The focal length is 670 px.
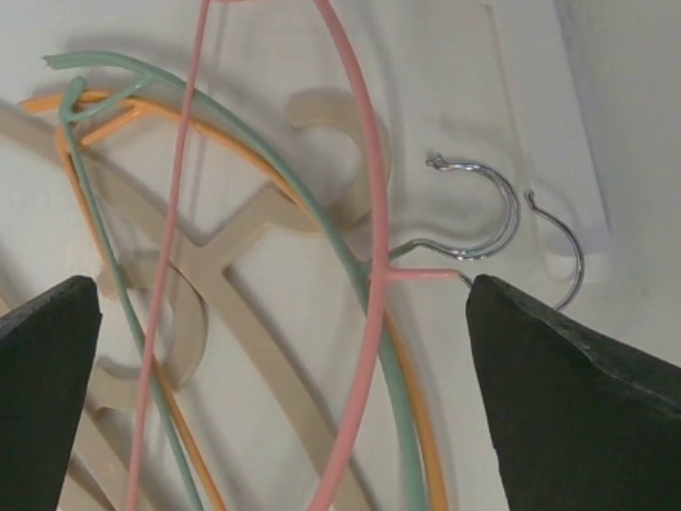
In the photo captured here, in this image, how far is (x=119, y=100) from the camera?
366 mm

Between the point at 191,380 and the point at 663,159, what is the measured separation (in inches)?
9.98

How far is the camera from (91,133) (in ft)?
1.21

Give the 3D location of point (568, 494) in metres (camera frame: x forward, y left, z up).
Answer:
(0.102, -0.033, -0.035)

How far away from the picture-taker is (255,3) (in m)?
0.39

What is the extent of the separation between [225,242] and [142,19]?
16.3cm

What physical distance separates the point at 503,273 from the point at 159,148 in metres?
0.20

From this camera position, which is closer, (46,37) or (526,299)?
(526,299)

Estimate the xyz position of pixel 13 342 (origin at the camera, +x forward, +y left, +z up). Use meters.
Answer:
(0.100, 0.051, -0.013)

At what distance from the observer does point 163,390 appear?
13.13 inches

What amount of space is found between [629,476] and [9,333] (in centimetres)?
9.1

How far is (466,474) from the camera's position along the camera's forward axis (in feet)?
1.00

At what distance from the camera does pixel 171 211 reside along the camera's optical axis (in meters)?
0.35

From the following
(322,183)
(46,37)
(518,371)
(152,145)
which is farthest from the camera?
(46,37)

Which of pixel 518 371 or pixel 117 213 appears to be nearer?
pixel 518 371

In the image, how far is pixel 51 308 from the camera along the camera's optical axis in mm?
118

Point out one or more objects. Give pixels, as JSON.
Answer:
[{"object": "pink hanger", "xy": [380, 213]}]

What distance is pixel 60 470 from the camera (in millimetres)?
124
